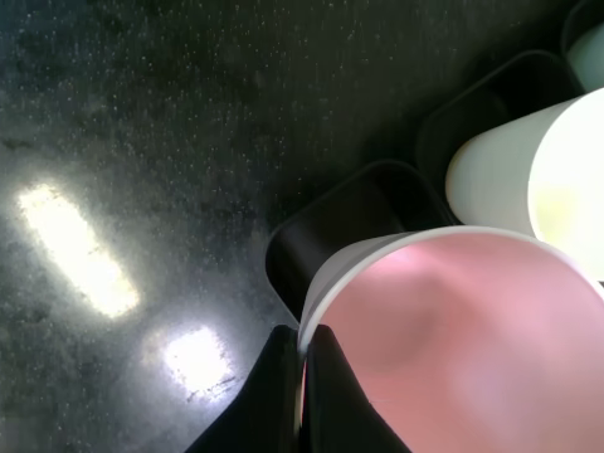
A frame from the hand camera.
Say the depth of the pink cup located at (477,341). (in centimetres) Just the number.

13.9

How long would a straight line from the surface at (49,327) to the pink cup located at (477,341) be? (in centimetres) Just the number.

20.6

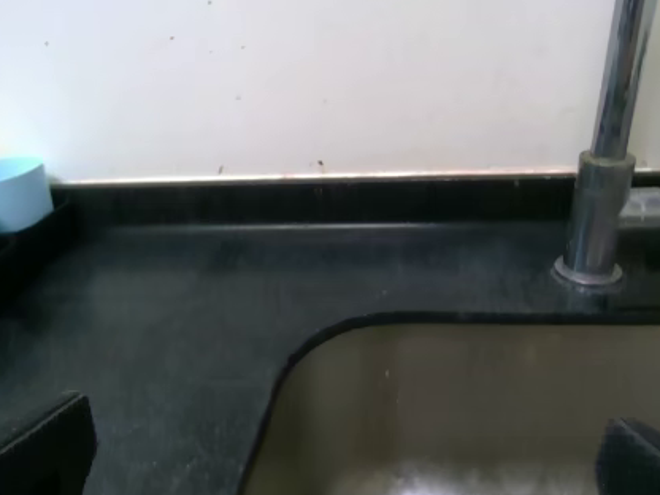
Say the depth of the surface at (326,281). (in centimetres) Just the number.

39.7

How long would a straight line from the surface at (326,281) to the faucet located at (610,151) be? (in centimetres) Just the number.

22.9

